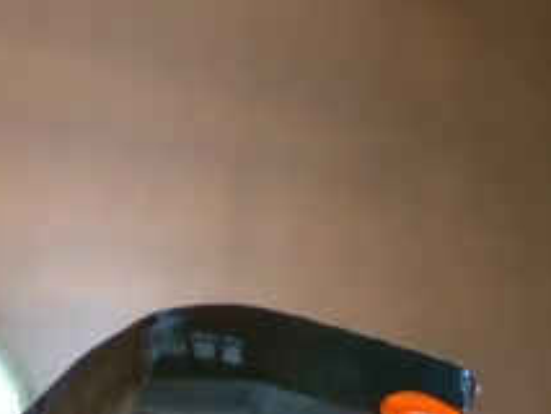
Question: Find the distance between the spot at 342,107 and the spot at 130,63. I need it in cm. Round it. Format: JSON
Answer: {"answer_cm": 19}

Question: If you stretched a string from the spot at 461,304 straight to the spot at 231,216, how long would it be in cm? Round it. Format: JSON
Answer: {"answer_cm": 28}

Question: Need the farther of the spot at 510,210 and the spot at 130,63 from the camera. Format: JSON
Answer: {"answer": "spot at 510,210"}

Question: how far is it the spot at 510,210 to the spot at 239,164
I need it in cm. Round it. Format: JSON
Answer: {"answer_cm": 37}

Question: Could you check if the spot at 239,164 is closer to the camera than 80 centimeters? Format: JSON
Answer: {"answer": true}

